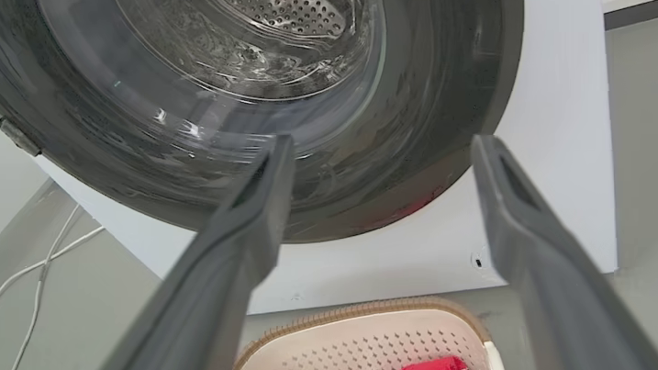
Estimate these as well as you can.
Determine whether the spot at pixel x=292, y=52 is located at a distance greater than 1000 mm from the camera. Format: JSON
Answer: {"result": false}
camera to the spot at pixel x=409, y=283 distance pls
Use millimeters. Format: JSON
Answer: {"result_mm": 634}
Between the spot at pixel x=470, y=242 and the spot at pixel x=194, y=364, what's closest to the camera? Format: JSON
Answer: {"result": "spot at pixel x=194, y=364"}
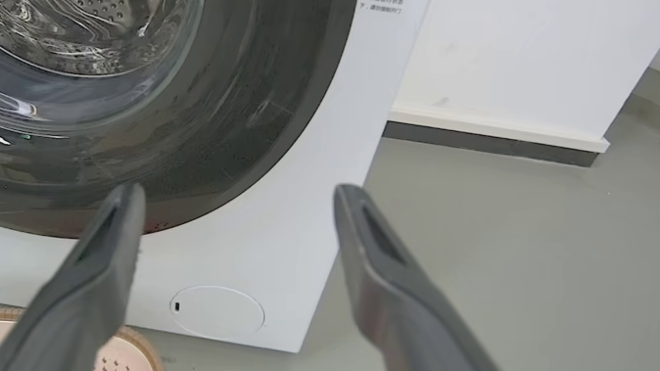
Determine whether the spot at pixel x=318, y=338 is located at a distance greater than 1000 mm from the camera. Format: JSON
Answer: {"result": false}
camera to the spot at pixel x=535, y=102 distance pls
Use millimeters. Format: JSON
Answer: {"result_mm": 1112}
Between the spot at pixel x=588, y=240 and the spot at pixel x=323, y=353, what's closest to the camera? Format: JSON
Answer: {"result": "spot at pixel x=323, y=353"}
